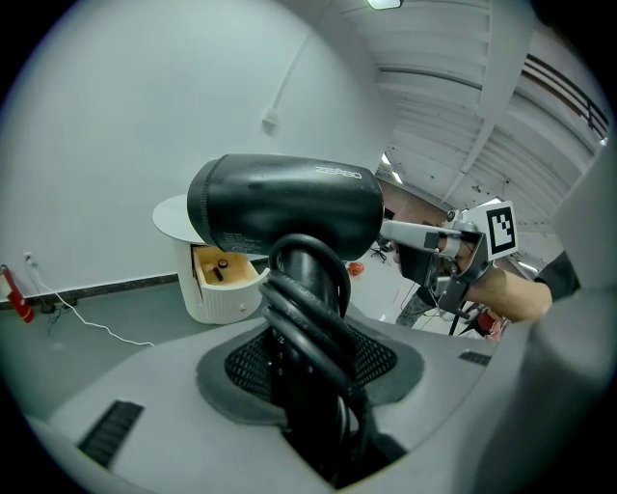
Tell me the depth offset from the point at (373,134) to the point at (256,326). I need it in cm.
-143.0 centimetres
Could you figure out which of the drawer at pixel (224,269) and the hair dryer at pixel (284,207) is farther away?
the drawer
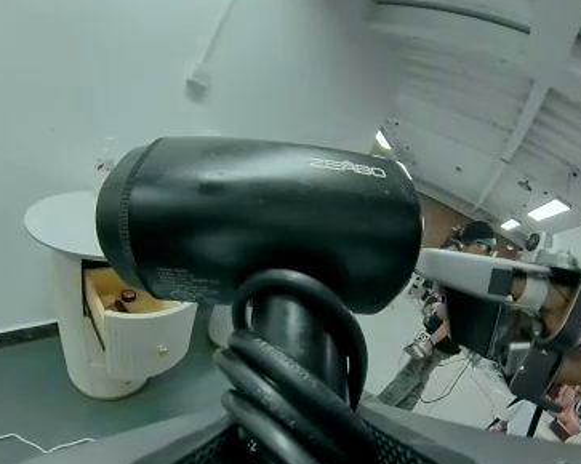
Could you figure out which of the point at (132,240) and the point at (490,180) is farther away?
the point at (490,180)
